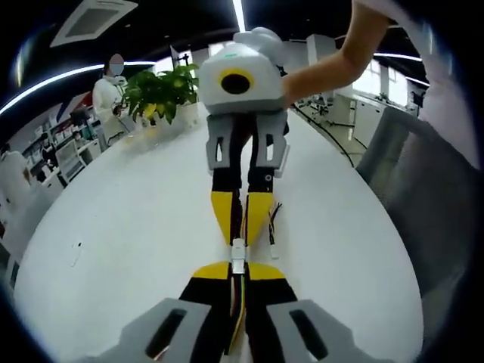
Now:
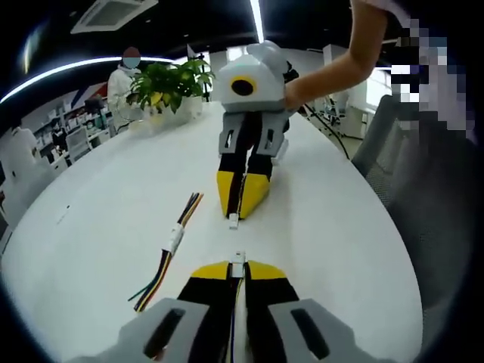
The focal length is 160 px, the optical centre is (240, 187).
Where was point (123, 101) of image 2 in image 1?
[112, 113]
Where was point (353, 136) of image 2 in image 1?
[342, 124]
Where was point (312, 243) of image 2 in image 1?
[337, 259]
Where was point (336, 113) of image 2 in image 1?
[324, 103]
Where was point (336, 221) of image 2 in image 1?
[352, 236]
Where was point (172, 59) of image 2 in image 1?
[154, 61]
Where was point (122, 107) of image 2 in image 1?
[111, 119]
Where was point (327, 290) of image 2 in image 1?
[352, 294]
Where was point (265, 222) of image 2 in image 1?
[297, 247]
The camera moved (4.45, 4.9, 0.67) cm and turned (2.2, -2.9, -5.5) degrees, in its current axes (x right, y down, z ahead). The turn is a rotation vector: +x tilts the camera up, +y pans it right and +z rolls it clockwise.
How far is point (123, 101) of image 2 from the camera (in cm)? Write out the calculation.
In image 1: (112, 113)
Lens distortion: too large to triangulate
Depth ≈ 100.9 cm
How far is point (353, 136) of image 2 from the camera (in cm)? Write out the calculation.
In image 1: (342, 124)
Lens distortion: too large to triangulate
Depth ≈ 272.2 cm
